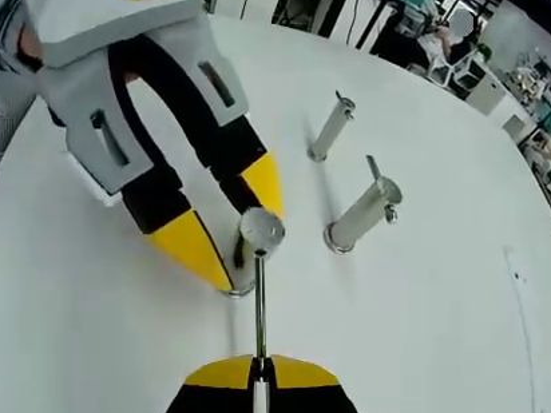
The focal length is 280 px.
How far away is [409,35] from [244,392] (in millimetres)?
2462

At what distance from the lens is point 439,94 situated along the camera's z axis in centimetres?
54.6

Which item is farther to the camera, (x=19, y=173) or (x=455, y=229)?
(x=455, y=229)

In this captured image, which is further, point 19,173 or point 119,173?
point 19,173

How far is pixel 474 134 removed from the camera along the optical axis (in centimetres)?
49.8

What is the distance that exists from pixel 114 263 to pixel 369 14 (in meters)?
2.073

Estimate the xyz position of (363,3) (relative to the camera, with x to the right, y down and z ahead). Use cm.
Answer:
(61.9, -136.4, 146.3)

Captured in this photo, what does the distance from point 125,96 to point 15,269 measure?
5.19 inches

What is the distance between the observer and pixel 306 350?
0.155 meters

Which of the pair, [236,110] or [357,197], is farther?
[357,197]

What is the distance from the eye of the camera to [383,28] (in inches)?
68.72

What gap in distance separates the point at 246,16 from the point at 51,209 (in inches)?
75.20

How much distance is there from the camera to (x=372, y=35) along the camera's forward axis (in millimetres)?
1676

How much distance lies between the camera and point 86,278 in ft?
0.441

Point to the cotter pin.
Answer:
(260, 306)

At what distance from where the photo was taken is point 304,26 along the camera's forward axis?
2.094m

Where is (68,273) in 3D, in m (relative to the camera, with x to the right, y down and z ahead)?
(-0.122, 0.038, 0.132)

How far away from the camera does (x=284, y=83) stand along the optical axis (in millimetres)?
312
